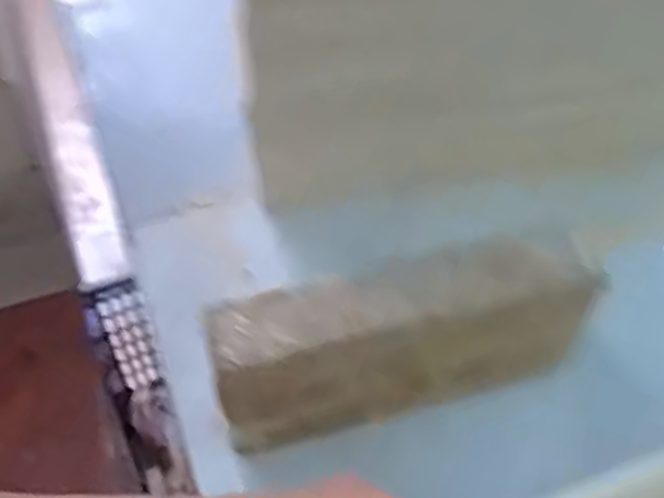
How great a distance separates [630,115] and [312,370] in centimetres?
33.6

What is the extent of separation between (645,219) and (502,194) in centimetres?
10.5

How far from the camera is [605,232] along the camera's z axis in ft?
2.077

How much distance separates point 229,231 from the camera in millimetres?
589

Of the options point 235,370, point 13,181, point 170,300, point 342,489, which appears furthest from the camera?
point 13,181

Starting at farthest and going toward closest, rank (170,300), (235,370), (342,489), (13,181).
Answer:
(13,181) > (170,300) > (235,370) > (342,489)

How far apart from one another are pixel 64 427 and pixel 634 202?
0.555 m

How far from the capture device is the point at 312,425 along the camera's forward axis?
483mm

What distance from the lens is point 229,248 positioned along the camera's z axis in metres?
0.590

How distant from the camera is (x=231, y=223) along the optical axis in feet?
1.932

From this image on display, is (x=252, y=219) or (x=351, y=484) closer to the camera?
(x=351, y=484)

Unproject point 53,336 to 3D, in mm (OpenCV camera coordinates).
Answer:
(-270, 84, 812)

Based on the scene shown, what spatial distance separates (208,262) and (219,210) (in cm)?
3.7

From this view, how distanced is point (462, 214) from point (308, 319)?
0.763ft

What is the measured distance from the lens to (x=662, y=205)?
625mm

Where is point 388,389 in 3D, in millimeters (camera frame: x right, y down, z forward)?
(31, 79, 476)

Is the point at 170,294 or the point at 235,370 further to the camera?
the point at 170,294

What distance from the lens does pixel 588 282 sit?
17.98 inches

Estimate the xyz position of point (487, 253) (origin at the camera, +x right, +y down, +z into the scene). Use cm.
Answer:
(8.2, 0.2, 44.7)

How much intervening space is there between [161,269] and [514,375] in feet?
0.817

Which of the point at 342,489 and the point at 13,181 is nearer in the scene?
the point at 342,489

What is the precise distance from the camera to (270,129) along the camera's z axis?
0.550 m

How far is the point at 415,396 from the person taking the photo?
48.7cm
